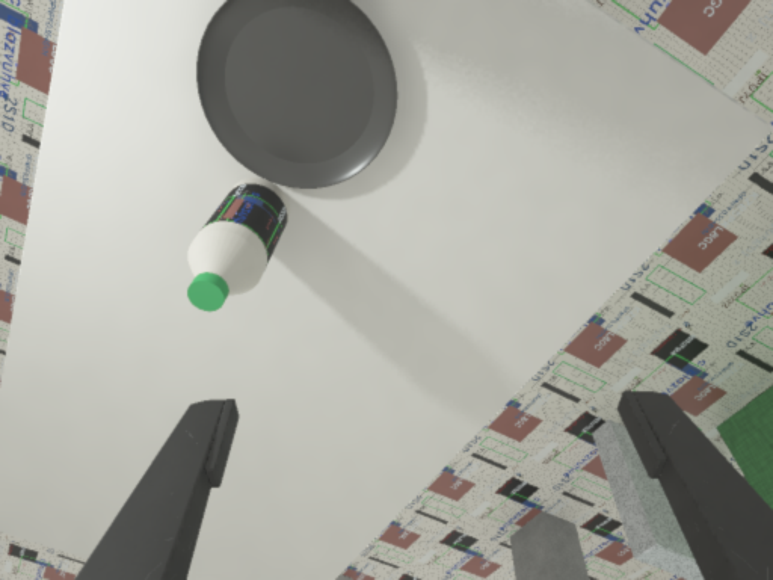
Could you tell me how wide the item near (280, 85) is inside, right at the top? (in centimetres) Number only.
18

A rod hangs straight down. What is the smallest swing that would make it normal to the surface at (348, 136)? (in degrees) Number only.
1

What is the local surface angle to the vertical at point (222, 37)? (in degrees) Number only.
63

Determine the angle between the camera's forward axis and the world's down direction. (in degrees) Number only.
34

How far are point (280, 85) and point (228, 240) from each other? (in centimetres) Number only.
16

